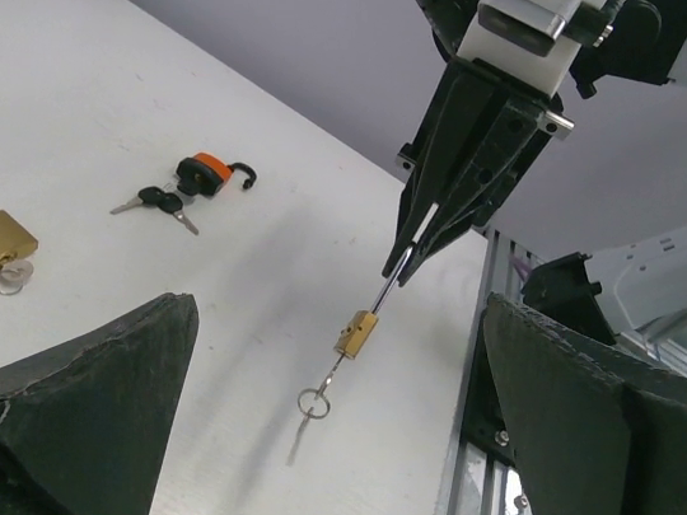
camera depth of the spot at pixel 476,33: 27 cm.
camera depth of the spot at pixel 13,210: 39 cm.
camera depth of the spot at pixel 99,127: 50 cm.
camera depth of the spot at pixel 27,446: 7 cm.
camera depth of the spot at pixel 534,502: 11 cm.
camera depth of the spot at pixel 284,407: 38 cm.
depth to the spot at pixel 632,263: 42 cm.
